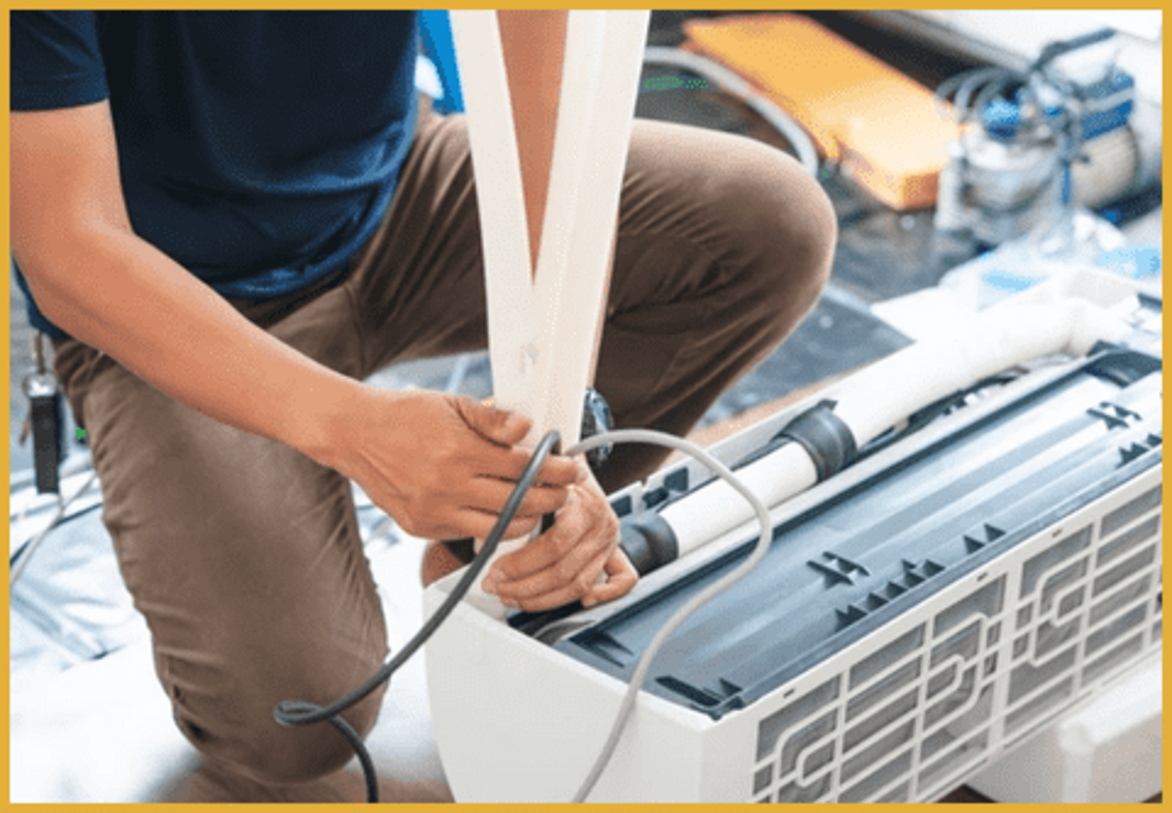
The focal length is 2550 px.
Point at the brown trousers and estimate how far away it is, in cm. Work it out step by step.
Location: (416, 294)
Endpoints: (145, 609), (782, 155)
Size in the image = sqrt((782 - 145)^2 + (609 - 155)^2) = 782 px
Actual size ≈ 70.3 cm
Depth = focal length * actual size / size in the image = 2550 * 70.3 / 782 = 229.2 cm
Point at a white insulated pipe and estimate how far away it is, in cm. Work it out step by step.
Location: (899, 401)
Endpoints: (670, 523), (1090, 303)
Size in the image = sqrt((1090 - 670)^2 + (523 - 303)^2) = 474 px
Actual size ≈ 39.9 cm
Depth = focal length * actual size / size in the image = 2550 * 39.9 / 474 = 214.7 cm
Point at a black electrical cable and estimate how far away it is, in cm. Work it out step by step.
Location: (333, 714)
Endpoints: (338, 728), (557, 435)
Size in the image = sqrt((557 - 338)^2 + (728 - 435)^2) = 366 px
Actual size ≈ 28.5 cm
Depth = focal length * actual size / size in the image = 2550 * 28.5 / 366 = 198.6 cm
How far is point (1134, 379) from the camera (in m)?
2.188
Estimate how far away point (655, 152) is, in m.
2.431
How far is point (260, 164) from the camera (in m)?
2.256
